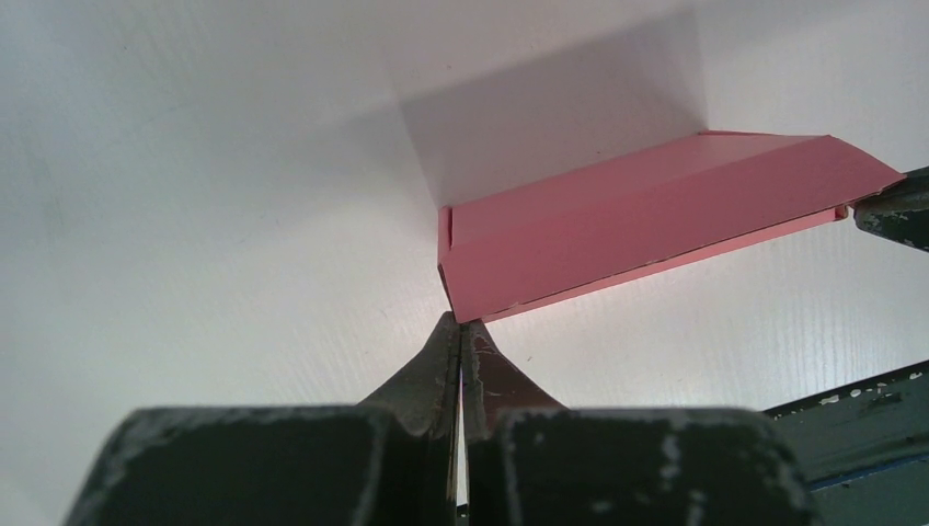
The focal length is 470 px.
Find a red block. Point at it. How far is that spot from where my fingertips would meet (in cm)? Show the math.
Where the fingertips would meet: pixel (461, 321), depth ≈ 14.9 cm
Red block: pixel (688, 199), depth ≈ 13.9 cm
Ahead = object depth − fingertip depth = 13.9 − 14.9 = -1.0 cm
Right of the fingertips ≈ 6.7 cm
Down from the fingertips ≈ -3.7 cm
Total distance = √(ahead² + right² + down²) = √((-1.0)² + 6.7² + (-3.7)²) = 7.7 cm
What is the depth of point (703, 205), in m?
0.136
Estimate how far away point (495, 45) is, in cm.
19.7
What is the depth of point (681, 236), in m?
0.132
